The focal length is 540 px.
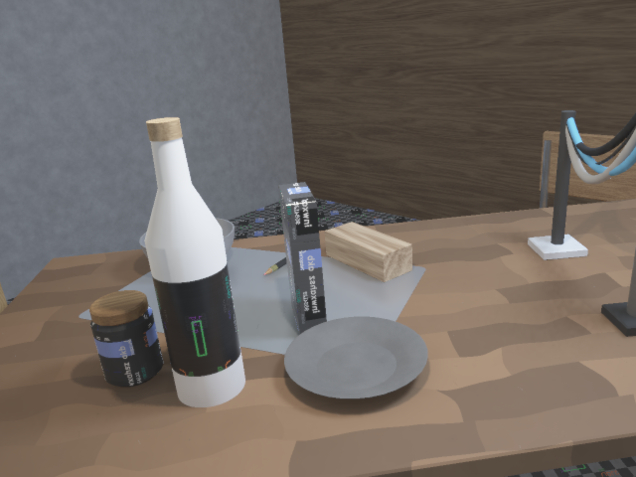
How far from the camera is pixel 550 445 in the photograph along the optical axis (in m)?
0.492

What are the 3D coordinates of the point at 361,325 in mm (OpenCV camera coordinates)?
(56, 111, 693)

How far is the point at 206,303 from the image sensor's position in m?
0.554

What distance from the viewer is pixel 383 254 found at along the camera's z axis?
0.817 metres

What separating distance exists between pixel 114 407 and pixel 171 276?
18.2 centimetres

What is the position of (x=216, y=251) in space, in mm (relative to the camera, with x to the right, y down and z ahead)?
(-101, 13, 550)

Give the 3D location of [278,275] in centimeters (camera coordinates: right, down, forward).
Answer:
(-6.3, 6.1, 89.0)

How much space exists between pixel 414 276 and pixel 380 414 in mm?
325

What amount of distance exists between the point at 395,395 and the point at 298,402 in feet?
0.342

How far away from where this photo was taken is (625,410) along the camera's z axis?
1.719ft

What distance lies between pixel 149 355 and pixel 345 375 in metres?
0.227

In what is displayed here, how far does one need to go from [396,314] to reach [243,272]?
29.1 centimetres

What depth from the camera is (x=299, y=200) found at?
0.653m

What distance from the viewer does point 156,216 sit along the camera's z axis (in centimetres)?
53.4

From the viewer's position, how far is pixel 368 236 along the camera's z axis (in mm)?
894

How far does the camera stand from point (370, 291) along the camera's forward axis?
810 mm

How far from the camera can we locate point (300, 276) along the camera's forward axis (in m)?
0.675
